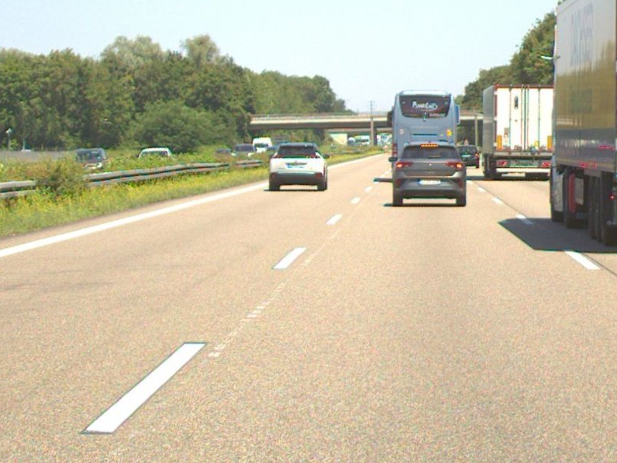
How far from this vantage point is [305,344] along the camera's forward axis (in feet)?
64.3

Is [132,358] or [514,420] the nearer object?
[514,420]

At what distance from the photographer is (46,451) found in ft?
42.8

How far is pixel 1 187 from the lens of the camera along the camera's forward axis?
1937 inches

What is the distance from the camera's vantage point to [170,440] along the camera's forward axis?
533 inches

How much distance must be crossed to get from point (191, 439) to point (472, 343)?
6.39 metres

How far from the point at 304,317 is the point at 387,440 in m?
9.13

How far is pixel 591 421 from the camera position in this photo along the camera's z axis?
14.3 metres

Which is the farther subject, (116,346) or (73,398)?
(116,346)

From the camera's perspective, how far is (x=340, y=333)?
2061 cm

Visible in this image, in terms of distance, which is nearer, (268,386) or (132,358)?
(268,386)

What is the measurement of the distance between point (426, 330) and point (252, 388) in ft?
16.2

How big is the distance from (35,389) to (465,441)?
146 inches

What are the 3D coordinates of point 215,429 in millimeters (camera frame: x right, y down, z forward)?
(-494, 1040, 14141)

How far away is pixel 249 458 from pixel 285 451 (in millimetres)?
341

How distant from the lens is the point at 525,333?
20589 millimetres

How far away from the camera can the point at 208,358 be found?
60.8 ft

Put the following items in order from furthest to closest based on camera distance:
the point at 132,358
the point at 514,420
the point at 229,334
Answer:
the point at 229,334 > the point at 132,358 > the point at 514,420

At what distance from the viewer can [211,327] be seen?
21.3m

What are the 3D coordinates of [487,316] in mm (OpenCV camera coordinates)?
(1535, 730, 22823)

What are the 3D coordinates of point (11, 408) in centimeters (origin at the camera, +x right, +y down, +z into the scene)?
(-167, 99, 1511)

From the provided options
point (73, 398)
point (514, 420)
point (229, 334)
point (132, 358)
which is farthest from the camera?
point (229, 334)

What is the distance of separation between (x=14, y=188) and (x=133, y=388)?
114 feet
